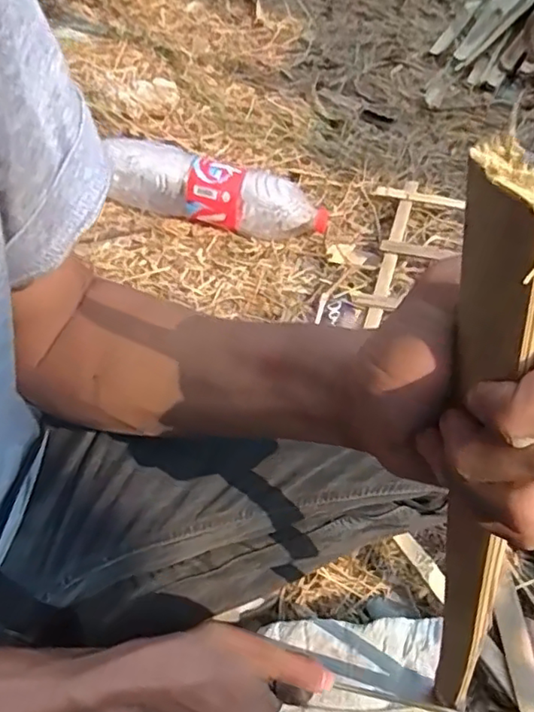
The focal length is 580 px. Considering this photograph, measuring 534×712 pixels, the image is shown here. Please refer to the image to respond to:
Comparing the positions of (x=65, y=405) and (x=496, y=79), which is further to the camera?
(x=496, y=79)

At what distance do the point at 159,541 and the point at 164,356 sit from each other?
0.153m

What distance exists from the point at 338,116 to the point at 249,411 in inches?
36.15

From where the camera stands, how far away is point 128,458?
0.390 m

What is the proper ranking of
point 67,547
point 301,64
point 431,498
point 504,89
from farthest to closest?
1. point 301,64
2. point 504,89
3. point 67,547
4. point 431,498

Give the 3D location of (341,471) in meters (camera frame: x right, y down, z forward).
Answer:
(0.046, 0.072, 0.350)

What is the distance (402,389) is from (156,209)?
775 millimetres

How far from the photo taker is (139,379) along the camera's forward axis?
0.311m

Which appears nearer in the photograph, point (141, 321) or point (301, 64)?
point (141, 321)

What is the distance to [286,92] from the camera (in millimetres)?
1132

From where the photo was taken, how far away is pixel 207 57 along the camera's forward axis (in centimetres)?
122.1

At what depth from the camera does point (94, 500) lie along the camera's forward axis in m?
0.394

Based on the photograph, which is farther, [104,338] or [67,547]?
[67,547]

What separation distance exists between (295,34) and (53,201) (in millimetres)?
1151

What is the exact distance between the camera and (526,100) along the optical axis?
1041 millimetres

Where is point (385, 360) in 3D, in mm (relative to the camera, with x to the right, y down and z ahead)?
(38, 2, 185)

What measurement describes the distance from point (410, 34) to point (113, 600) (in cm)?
116.7

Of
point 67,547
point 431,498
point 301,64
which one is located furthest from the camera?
point 301,64

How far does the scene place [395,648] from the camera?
491mm

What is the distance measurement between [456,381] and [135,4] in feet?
4.524

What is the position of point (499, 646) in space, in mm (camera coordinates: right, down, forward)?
(220, 275, 499)

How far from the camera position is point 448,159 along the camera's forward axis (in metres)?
0.964

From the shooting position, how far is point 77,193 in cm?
26.8
